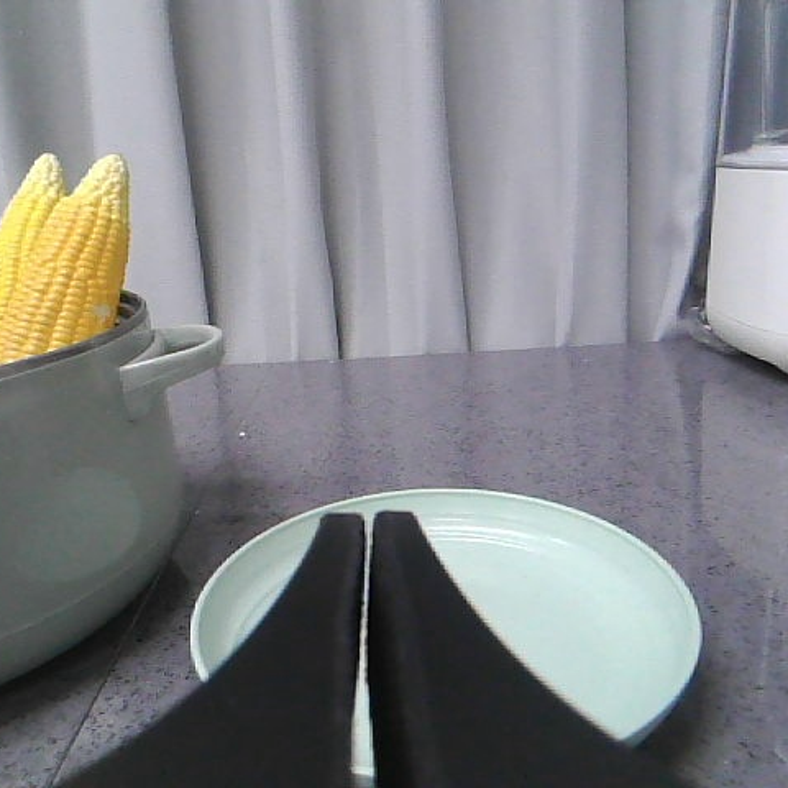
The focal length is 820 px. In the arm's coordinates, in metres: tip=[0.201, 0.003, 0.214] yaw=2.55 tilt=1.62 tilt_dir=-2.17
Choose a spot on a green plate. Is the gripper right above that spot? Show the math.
Green plate: at (567, 609)
Where the gripper would land: below the image
Offset right in the image: about 0.082 m
Offset up in the image: about 0.190 m
Image right, in the arm's axes = (cos(yaw), sin(yaw)) = (cos(2.55), sin(2.55)) = (-0.830, 0.558)
Image up, in the arm's axes = (-sin(yaw), cos(yaw)) = (-0.558, -0.830)
Move = offset right * image right + offset up * image up = 0.082 * (-0.830, 0.558) + 0.190 * (-0.558, -0.830) = (-0.174, -0.112) m
New position = tip + move = (0.201, 0.003) + (-0.174, -0.112) = (0.027, -0.109) m
Distance to move = sqrt((-0.174)^2 + (-0.112)^2) = 0.207 m
Lined up (within 0.02 m)? 0.207 >= 0.02, so no
